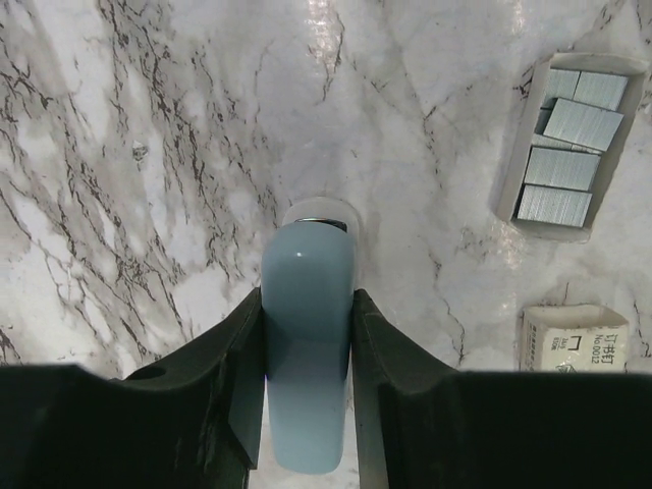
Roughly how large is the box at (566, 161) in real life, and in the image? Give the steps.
True span ≈ 6.3 cm
Opposite edges: (545, 238), (596, 54)
Apparent span = √((596 − 545)² + (238 − 54)²) = 191 px
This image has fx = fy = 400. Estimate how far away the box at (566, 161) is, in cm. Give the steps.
Depth = focal length × true span ÷ apparent span = 400 × 6.3 ÷ 191 = 13.2 cm
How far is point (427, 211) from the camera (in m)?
0.16
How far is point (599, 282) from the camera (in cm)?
15.7
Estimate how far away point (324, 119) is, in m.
0.15
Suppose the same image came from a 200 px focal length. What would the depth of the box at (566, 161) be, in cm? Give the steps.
Depth = focal length × true span ÷ apparent span = 200 × 6.3 ÷ 191 = 6.6 cm
